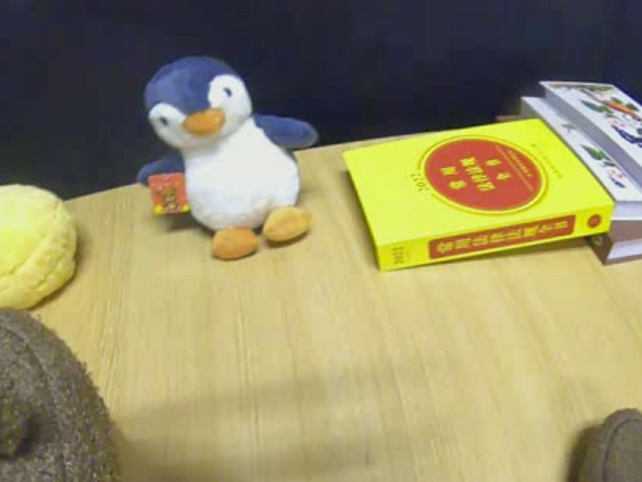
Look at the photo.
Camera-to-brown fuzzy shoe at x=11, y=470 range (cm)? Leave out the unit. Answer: 10.1
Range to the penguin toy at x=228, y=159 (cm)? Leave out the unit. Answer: 49.8
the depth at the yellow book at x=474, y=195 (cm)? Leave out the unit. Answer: 51.7
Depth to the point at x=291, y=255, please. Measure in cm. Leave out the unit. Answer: 53.3
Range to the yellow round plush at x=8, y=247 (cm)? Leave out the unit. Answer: 43.9
